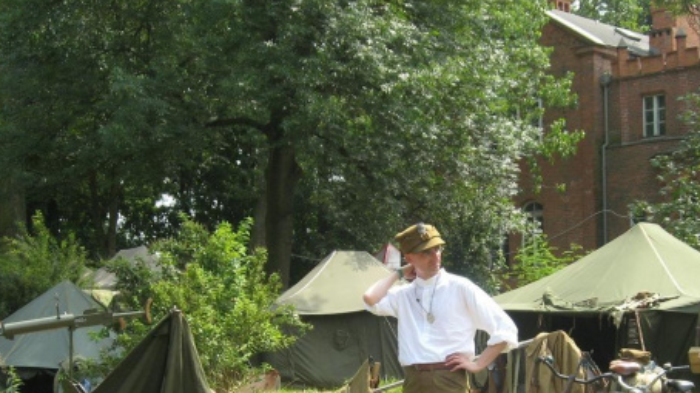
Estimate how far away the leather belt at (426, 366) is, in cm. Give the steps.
Opposite edges: (402, 367), (447, 364)
Real span ≈ 23.0 cm
Span in the image = √((447 − 402)² + (367 − 364)²) = 45 px
Focal length ≈ 1100 px
Distance from the camera = focal length × real span / span in the image = 1100 × 23.0 / 45 = 562.2 cm
